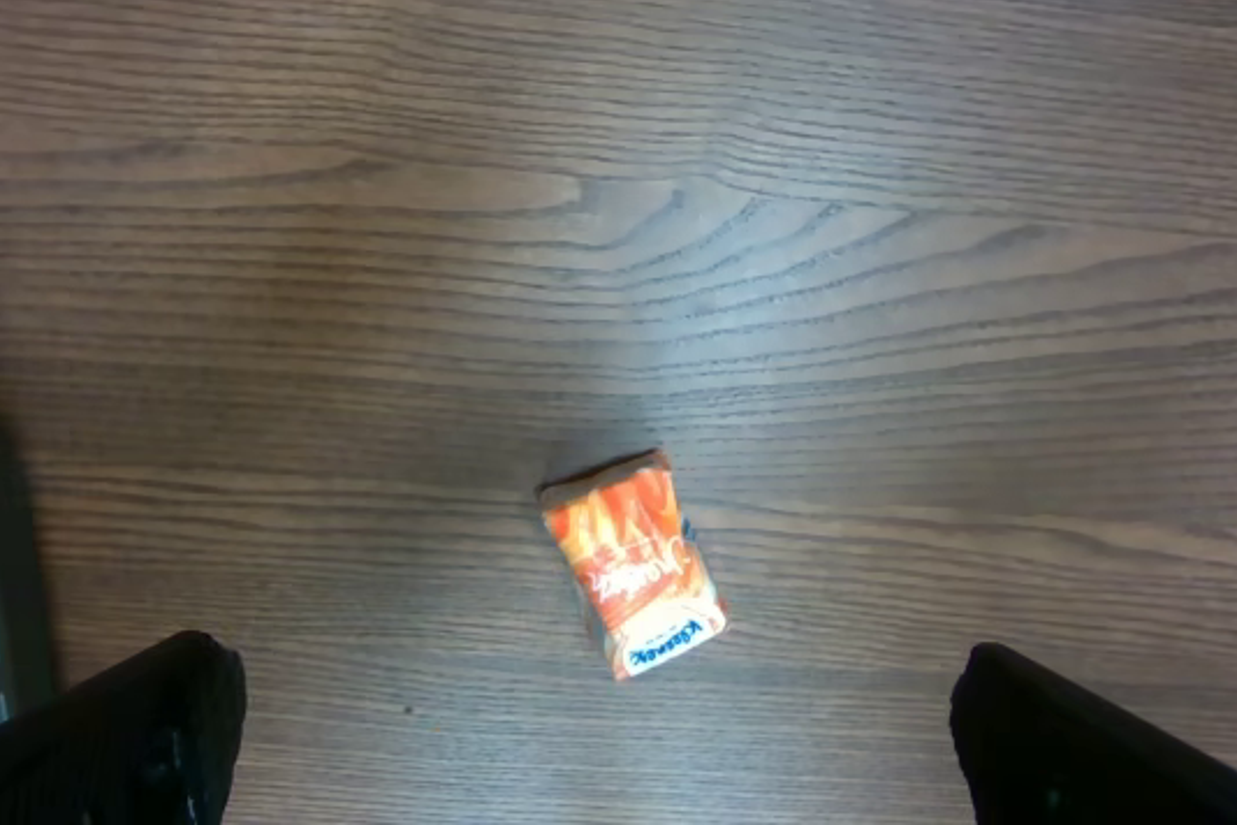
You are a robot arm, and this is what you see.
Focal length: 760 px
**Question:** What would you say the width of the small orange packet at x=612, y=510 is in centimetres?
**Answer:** 4.6

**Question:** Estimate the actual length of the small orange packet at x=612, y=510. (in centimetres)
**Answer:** 7.5

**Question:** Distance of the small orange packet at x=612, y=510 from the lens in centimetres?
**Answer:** 27.5

